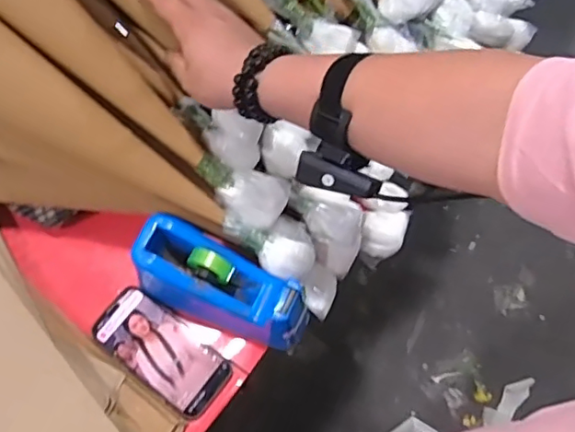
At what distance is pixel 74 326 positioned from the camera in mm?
666

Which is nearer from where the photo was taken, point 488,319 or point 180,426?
point 180,426

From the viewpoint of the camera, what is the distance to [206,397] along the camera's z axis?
0.648m

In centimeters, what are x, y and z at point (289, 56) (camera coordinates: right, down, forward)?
(0.1, -13.7, 50.0)

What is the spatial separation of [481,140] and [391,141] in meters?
0.071

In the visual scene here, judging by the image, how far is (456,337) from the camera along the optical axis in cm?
151.9

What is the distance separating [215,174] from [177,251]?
119 mm

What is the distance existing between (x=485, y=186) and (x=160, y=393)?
0.423 metres

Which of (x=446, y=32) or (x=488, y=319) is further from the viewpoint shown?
(x=488, y=319)

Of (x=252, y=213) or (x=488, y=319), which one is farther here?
(x=488, y=319)

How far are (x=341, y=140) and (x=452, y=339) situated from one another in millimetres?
1175

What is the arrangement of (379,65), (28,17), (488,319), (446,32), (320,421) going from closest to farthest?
1. (379,65)
2. (28,17)
3. (446,32)
4. (320,421)
5. (488,319)

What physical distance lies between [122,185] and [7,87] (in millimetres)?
143

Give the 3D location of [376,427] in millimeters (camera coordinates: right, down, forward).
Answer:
(212, 509, 1405)

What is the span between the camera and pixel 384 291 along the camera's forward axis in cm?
155.9

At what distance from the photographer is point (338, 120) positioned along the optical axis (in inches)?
18.17

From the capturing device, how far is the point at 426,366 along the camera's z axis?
1.485 metres

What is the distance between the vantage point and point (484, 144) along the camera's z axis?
1.307 feet

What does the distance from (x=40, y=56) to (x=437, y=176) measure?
38.7 centimetres

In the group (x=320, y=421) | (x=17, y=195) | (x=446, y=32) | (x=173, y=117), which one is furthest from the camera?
(x=320, y=421)

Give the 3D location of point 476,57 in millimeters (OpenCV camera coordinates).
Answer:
(131, -111, 417)

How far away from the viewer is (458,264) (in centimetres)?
163.0

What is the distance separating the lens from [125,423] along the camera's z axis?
610 mm
